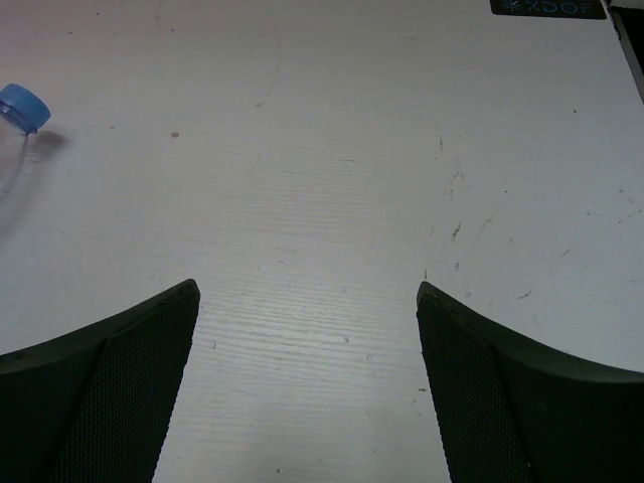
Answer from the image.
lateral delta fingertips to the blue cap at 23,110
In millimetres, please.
It's 213 millimetres to the left.
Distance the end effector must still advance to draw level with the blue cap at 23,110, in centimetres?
17.4 centimetres or so.
